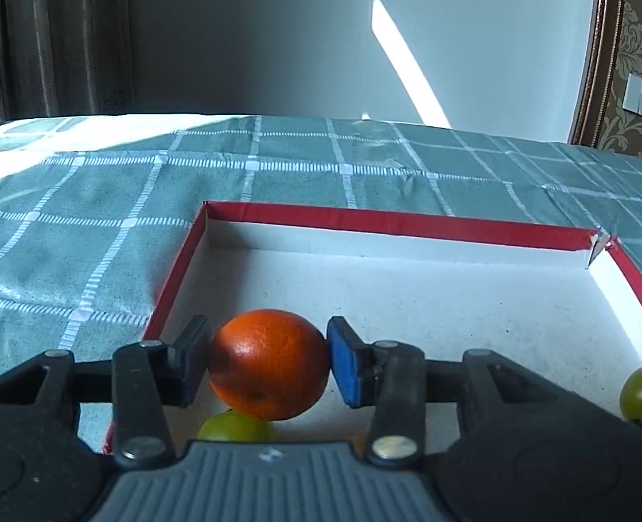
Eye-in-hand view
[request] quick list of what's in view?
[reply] orange, green fruits, open box, tablecloth, gripper
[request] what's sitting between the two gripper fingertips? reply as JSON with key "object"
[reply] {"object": "orange"}
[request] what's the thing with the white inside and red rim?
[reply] It's a shallow open box.
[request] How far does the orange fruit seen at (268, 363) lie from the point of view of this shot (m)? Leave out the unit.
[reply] 0.133
